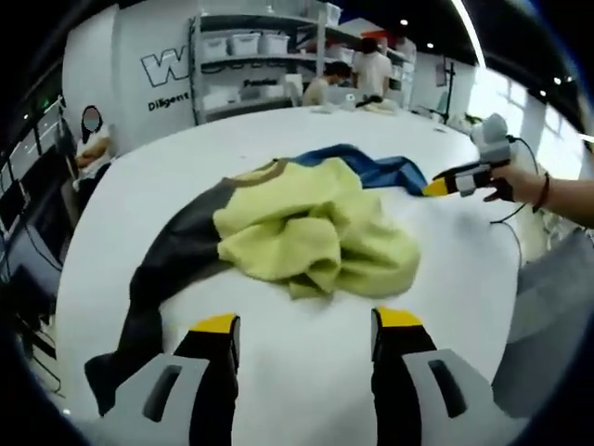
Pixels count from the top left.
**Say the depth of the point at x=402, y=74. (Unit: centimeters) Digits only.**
300.5

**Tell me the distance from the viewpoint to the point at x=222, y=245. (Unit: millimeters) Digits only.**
199

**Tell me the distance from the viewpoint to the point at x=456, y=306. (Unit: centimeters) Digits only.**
15.8

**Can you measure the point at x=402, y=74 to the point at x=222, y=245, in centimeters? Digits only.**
490.5

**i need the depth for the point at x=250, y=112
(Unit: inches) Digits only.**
89.4

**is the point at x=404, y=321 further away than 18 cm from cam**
No

